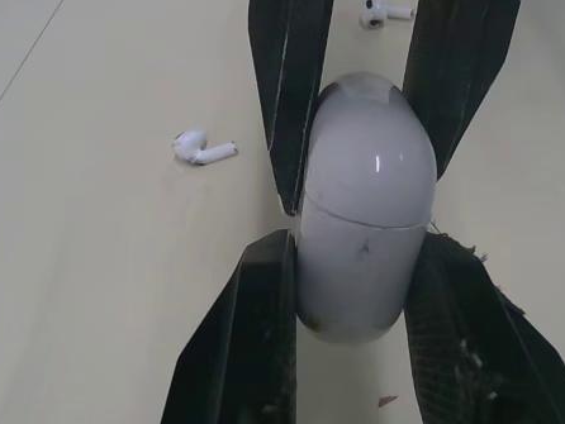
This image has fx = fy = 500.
Question: Can you estimate how long the white earbud case is (meters)? Format: JSON
Answer: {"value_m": 0.049}

Question: Judging by the image, how wide do you think the white earbud case is (meters)? Format: JSON
Answer: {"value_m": 0.020}

Question: How far away from the viewer does the white earbud case sit (meters)? Format: JSON
Answer: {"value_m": 0.074}

